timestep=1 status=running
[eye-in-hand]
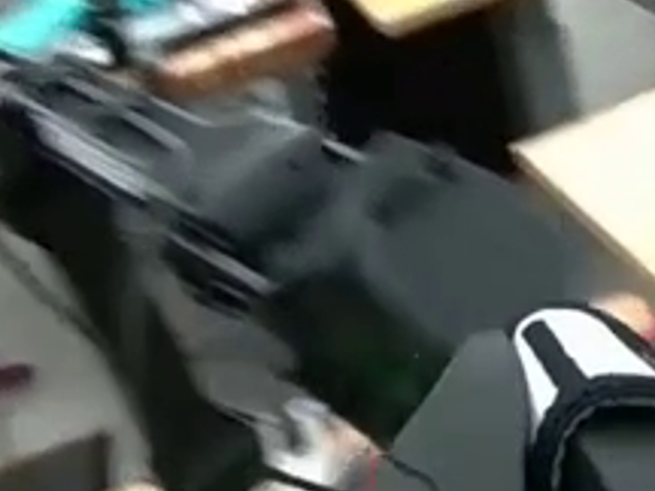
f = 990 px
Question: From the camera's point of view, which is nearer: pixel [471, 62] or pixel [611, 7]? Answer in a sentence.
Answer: Pixel [471, 62] is in front.

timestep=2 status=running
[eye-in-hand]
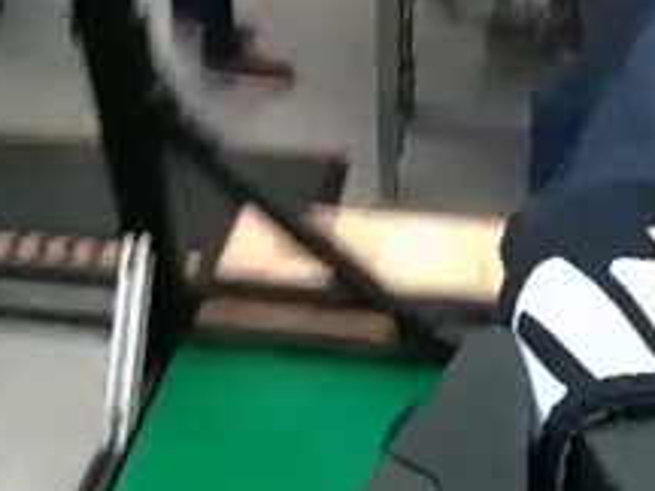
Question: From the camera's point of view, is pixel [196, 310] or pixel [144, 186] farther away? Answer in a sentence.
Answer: Pixel [196, 310] is the more distant one.

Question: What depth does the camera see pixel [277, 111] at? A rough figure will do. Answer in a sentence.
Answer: Its depth is about 2.7 m.

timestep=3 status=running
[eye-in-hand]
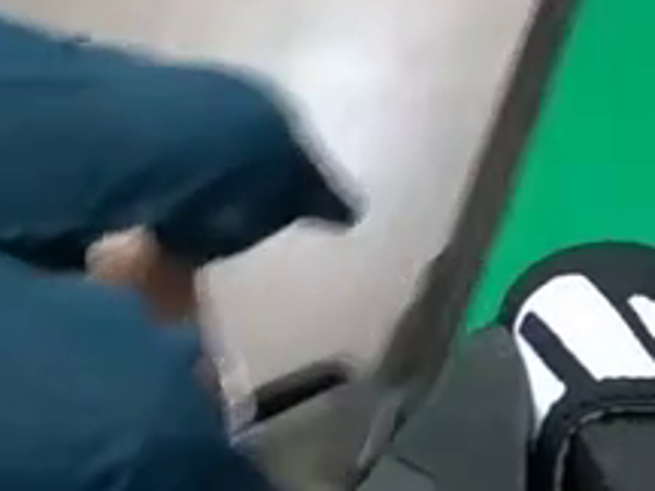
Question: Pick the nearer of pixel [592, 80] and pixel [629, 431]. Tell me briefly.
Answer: Pixel [629, 431], I think.

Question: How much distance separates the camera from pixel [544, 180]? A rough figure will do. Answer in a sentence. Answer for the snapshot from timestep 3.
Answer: Pixel [544, 180] sits about 0.5 m away.

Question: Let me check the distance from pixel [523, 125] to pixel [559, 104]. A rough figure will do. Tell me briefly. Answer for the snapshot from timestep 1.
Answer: 0.5 m

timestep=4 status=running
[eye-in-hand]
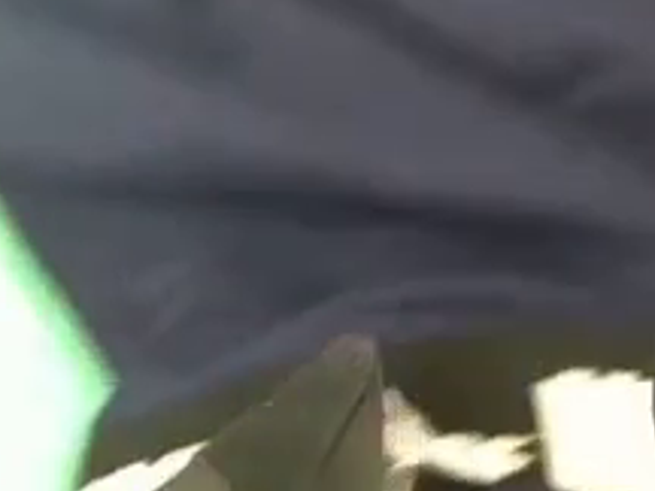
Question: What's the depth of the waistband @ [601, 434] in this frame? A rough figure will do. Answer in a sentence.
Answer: I'd say 0.2 m.

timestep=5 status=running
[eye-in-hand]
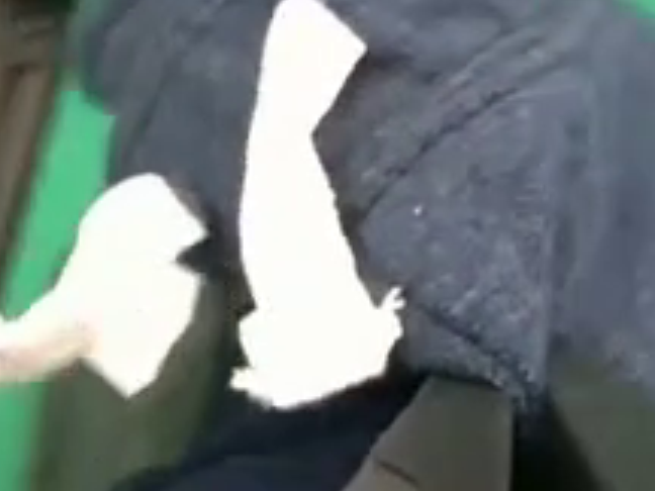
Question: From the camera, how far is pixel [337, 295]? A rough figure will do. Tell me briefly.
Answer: Looks like 0.1 m.

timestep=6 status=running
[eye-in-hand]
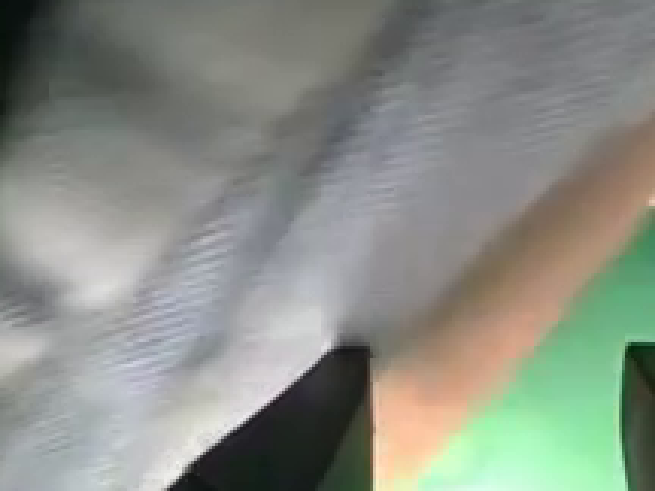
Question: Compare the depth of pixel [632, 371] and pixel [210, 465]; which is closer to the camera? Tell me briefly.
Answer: Looks like pixel [210, 465].

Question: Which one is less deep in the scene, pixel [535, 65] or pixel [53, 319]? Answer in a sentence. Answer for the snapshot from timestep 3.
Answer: Pixel [535, 65] is nearer the lens.

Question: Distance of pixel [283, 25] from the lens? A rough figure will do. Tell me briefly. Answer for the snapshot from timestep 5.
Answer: 0.1 m.

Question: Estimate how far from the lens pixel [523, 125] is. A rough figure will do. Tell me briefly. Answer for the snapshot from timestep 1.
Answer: Looks like 2.8 m.

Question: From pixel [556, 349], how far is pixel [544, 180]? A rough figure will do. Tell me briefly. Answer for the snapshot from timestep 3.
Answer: Best guess: 0.5 m.

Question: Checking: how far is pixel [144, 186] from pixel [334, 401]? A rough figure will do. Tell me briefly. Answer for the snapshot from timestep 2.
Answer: Looks like 0.2 m.

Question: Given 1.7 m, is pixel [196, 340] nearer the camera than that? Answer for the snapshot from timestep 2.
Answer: yep

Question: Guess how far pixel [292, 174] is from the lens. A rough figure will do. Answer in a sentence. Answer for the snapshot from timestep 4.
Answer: I'd estimate 0.2 m.

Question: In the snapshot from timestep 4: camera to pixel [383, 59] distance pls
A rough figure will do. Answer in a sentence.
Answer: That's 0.2 m.

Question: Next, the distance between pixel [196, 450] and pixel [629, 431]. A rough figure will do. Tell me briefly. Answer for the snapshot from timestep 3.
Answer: Looks like 0.7 m.

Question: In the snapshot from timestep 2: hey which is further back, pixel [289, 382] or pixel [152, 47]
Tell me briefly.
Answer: Farther: pixel [289, 382]

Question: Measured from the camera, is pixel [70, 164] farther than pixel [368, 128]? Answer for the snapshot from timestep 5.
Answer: yep

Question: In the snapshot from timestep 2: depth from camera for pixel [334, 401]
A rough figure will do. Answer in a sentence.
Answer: It's about 0.8 m away.

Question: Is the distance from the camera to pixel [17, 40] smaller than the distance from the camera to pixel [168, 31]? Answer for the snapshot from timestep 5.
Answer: nope

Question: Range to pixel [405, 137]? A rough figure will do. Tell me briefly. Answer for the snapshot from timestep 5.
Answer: Close to 0.1 m.

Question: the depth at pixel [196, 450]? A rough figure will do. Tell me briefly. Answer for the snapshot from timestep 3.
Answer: Somewhere near 0.7 m.

